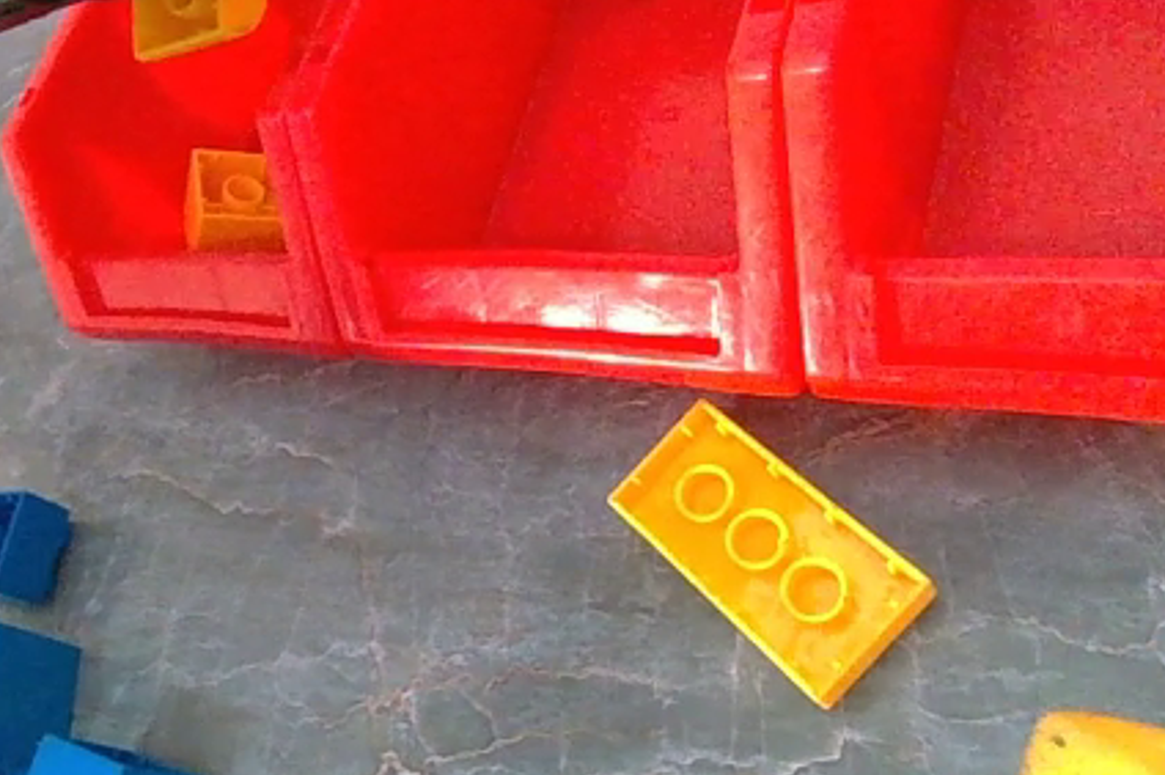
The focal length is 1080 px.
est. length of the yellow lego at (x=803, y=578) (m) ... 0.06
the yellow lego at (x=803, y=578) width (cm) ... 3
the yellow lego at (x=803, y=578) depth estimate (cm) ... 22
